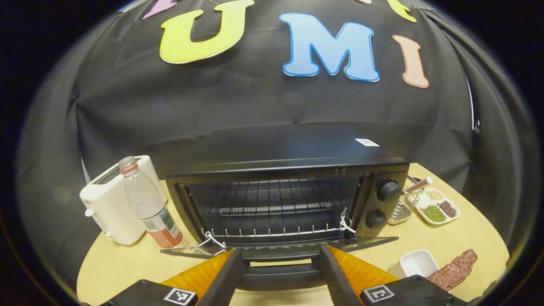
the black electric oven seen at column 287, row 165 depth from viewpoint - 204 mm.
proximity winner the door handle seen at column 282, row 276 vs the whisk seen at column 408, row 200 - The door handle.
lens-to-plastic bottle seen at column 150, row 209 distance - 220 mm.
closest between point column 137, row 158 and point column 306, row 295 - Point column 306, row 295.
